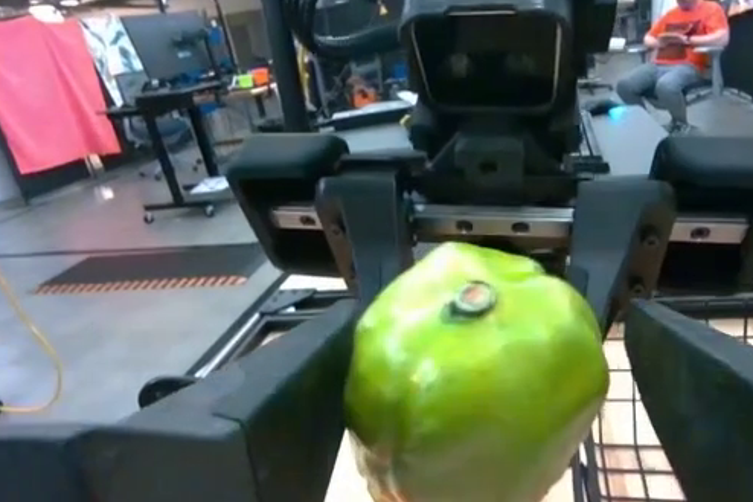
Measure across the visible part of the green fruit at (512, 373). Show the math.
Real span ≈ 4.1 cm
Endpoints: (349, 373), (607, 373)
Apparent span = 607 - 349 = 258 px
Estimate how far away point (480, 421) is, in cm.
6.7
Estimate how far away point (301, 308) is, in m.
0.671
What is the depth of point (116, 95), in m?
4.898
